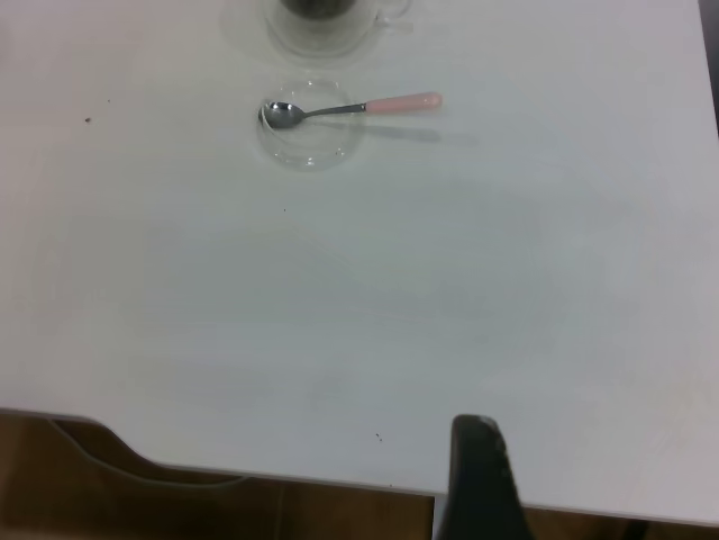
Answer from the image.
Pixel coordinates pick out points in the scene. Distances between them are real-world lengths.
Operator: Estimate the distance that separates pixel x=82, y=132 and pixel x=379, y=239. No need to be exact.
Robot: 26 cm.
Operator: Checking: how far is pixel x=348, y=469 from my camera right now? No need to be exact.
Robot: 45 cm.
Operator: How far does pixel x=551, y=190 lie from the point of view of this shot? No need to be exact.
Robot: 54 cm.
